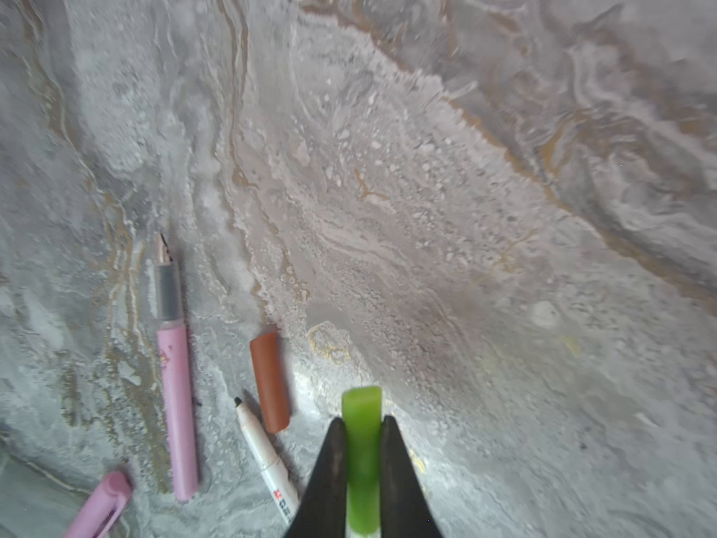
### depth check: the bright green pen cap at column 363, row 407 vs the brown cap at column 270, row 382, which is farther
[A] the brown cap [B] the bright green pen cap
[A]

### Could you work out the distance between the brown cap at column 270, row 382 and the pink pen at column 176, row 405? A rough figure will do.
2 inches.

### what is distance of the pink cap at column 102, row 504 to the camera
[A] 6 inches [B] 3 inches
[A]

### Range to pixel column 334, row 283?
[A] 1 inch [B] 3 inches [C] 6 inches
[C]

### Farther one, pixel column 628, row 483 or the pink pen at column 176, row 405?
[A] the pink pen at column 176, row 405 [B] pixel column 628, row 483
[A]

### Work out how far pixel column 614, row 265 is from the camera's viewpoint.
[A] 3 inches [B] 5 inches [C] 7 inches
[B]

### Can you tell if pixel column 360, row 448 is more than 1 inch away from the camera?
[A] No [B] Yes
[B]

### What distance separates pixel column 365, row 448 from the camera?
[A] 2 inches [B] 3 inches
[B]

